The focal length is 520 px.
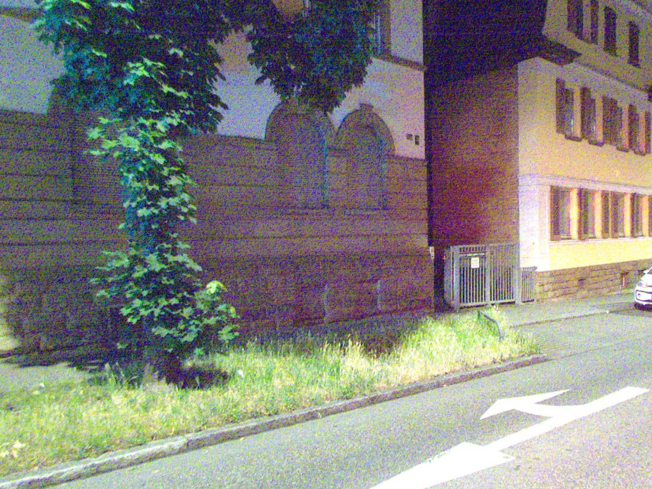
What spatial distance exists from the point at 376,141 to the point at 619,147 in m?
11.5

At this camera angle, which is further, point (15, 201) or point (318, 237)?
point (318, 237)

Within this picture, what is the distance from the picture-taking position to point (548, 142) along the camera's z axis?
14.6m

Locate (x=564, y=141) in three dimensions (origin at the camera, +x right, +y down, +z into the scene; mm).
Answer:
(7141, -2951, 15219)

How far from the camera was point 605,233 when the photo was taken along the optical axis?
16.9 metres

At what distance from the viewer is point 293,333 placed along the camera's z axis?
28.5ft

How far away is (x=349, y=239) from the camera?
10.0m

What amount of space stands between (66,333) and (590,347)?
309 inches

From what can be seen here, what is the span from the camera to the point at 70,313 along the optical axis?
6.97 meters

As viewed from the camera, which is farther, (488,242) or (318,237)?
(488,242)

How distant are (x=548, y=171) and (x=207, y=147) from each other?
10.4 m

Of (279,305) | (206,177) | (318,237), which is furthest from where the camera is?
(318,237)

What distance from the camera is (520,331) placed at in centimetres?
963

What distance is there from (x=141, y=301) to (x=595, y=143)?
52.7 feet

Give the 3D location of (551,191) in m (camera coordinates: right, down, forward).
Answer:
(6.50, -1.48, 14.70)

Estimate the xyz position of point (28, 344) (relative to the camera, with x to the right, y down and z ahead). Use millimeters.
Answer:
(-3743, 1213, 6658)

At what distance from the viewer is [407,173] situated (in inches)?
434

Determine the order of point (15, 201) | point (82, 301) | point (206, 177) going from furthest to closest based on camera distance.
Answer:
point (206, 177) > point (82, 301) > point (15, 201)

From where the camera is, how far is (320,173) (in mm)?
9798

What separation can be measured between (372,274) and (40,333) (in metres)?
5.83

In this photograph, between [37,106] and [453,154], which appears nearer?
[37,106]

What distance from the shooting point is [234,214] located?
8520 millimetres

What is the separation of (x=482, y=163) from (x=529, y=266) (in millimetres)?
3460
